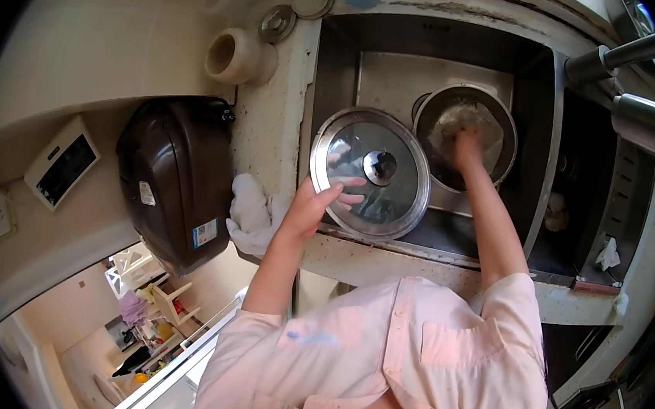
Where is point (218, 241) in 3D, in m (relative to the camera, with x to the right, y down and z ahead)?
(-0.230, 0.079, 0.466)

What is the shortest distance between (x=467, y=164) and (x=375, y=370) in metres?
0.364

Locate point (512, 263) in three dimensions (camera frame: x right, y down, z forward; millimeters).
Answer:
(253, 81, 248)

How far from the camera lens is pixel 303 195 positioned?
0.335m

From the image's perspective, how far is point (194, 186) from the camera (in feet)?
1.143

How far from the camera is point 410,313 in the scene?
0.270 metres

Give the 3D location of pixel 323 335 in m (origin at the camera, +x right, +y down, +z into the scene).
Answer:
(-0.005, 0.154, 0.252)

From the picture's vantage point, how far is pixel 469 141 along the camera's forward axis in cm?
39.1

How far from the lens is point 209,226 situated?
41.5 cm

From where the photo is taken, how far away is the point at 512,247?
0.257 metres

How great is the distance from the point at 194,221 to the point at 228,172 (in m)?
0.123

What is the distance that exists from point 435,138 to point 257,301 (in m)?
0.488

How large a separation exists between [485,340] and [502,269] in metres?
0.110

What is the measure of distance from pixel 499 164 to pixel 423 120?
0.649ft

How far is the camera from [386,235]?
14.68 inches

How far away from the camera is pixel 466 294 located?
372 mm

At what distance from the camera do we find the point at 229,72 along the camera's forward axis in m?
0.316
